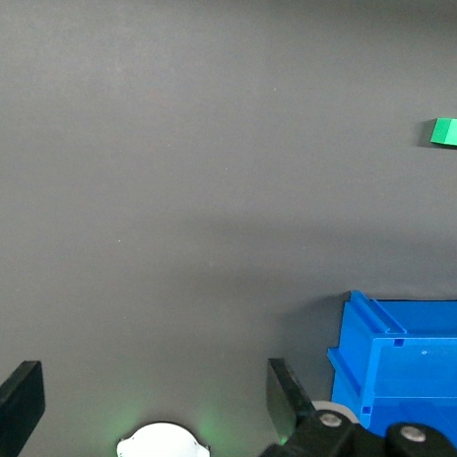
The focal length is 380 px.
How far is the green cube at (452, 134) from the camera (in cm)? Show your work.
Real size ≈ 3.7 cm
Edges: (452, 145), (454, 118)
Size in pixels = √((454 - 452)² + (145 - 118)²) = 27 px
Depth = focal length · real size / size in pixels = 380 · 3.7 / 27 = 52.1 cm
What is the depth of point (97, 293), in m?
0.672
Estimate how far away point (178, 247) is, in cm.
64.2
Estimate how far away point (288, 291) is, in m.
0.661
